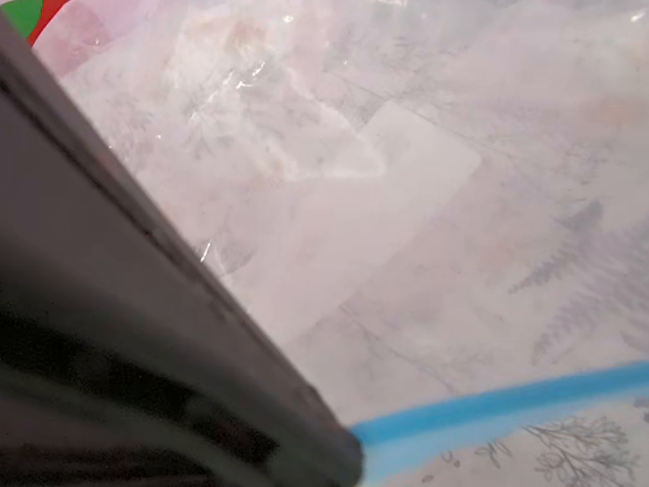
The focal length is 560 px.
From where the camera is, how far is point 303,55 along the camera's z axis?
0.365 metres

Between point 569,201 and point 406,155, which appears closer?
point 569,201

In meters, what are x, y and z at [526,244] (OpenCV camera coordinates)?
(0.069, 0.000, 0.246)

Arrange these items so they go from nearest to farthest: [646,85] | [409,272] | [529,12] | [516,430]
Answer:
[516,430] < [409,272] < [646,85] < [529,12]

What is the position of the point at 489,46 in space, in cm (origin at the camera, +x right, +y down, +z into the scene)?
(7.7, -9.5, 33.1)

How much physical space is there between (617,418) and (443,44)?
20.8cm

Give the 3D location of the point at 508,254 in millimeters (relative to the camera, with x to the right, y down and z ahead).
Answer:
(63, 4, 244)

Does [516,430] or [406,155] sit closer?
[516,430]

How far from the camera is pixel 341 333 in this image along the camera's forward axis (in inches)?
9.19

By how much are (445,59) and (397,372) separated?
179 mm

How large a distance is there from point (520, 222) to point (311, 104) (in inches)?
5.24

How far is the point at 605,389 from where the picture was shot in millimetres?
205

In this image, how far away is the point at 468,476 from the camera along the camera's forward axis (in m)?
0.194

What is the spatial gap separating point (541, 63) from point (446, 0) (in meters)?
0.084

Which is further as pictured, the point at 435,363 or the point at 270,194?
the point at 270,194

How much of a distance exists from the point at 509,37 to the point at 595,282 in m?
0.151

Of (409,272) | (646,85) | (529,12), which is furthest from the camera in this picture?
(529,12)

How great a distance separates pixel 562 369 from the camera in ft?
0.695

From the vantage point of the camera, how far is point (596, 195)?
255 mm

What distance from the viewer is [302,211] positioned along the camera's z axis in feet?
0.925

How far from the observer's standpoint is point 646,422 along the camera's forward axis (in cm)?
19.8

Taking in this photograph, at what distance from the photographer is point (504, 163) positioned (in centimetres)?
27.5

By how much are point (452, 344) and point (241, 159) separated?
5.95 inches
